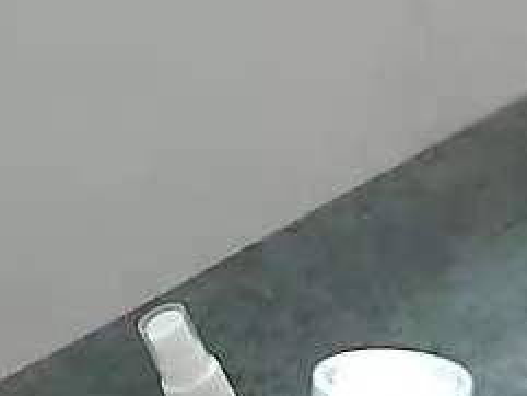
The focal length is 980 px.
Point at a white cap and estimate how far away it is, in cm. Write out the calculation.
Location: (197, 390)
Edge pixels: (160, 378), (209, 353)
Size in pixels = √((209 − 160)² + (378 − 353)²) = 55 px
Actual size ≈ 1.9 cm
Distance = focal length × actual size ÷ size in pixels = 980 × 1.9 ÷ 55 = 33.9 cm
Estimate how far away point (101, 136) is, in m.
0.494
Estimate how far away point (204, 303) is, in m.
0.562
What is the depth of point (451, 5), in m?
0.592
